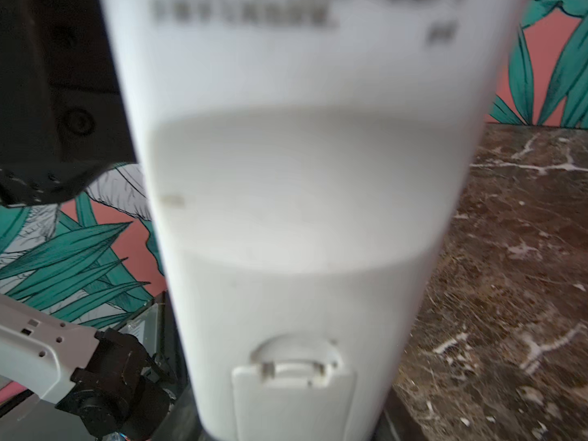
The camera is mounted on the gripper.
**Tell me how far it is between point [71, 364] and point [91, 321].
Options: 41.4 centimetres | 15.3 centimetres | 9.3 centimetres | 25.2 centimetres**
41.4 centimetres

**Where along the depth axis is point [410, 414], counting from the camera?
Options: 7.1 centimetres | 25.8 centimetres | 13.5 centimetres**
7.1 centimetres

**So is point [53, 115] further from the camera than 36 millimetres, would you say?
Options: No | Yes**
Yes

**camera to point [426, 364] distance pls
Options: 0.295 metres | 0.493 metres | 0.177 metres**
0.295 metres

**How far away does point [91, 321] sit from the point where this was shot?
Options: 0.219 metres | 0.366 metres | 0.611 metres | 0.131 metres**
0.611 metres

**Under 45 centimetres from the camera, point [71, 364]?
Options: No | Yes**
Yes

